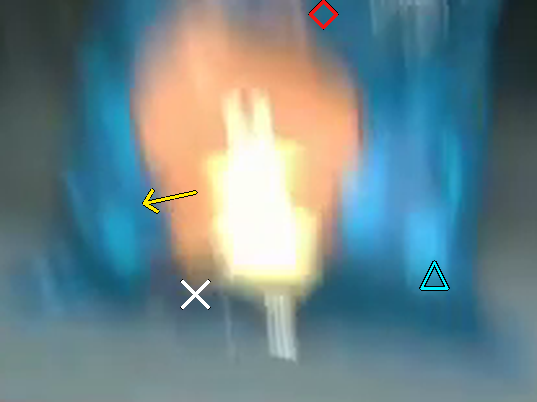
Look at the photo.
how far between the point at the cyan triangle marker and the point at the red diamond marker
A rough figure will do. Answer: about 10 cm
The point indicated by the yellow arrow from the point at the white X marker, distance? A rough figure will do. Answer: about 4 cm
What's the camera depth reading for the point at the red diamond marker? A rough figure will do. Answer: about 32 cm
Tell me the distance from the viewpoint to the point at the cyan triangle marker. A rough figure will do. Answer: about 32 cm
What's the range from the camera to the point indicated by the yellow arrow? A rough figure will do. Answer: about 31 cm
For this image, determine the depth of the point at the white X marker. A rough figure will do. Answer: about 33 cm
